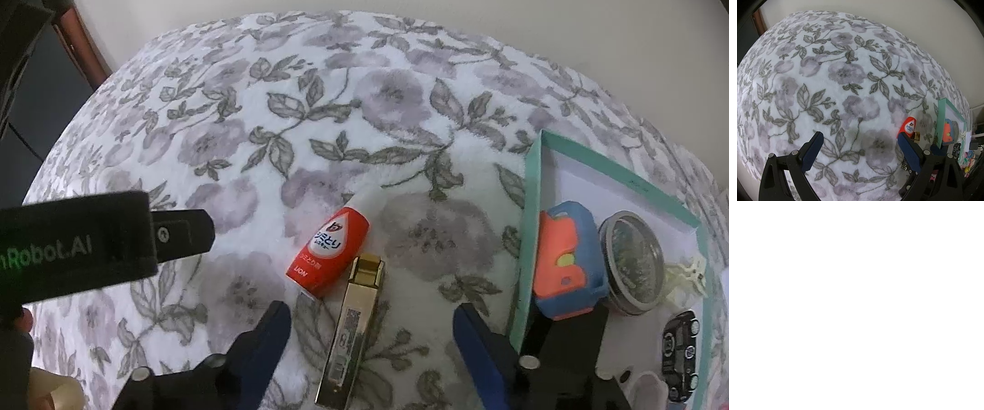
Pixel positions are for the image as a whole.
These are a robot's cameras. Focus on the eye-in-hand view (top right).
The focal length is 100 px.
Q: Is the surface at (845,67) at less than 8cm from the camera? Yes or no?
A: no
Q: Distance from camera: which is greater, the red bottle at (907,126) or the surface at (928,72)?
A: surface at (928,72)
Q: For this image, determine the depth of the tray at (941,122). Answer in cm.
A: 17.9
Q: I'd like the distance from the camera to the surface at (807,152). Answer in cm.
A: 6.8
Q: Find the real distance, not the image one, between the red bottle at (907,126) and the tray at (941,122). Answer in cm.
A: 12.4
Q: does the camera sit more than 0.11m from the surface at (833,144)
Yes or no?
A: yes
